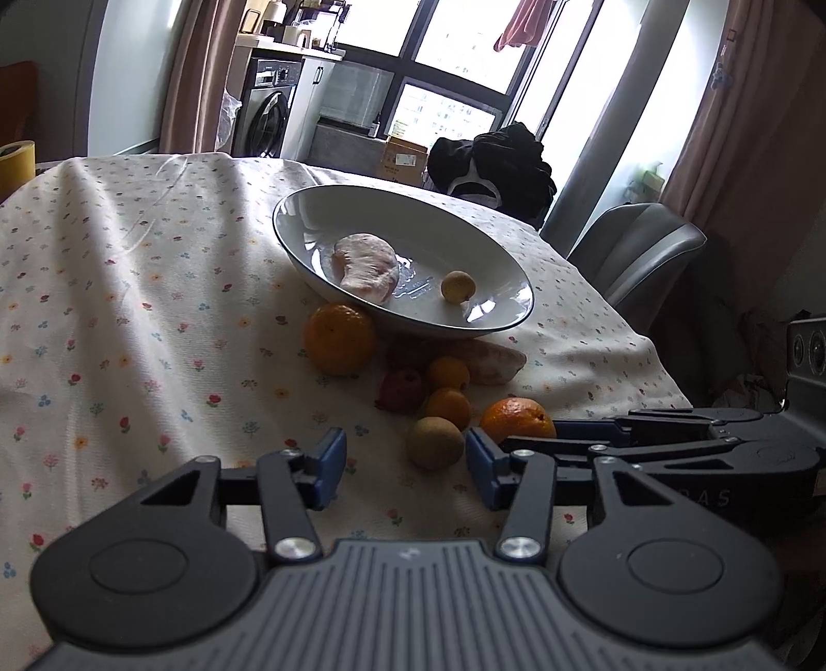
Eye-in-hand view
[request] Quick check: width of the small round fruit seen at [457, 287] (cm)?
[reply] 2.7 cm.
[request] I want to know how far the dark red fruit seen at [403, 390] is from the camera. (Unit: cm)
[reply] 20.0 cm.
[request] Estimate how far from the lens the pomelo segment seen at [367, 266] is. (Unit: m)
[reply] 0.265 m.
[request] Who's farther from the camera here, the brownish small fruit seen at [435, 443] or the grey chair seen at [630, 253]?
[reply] The grey chair.
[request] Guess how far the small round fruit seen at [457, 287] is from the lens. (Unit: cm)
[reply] 29.1 cm.
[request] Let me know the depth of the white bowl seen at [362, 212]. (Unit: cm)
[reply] 33.6 cm.
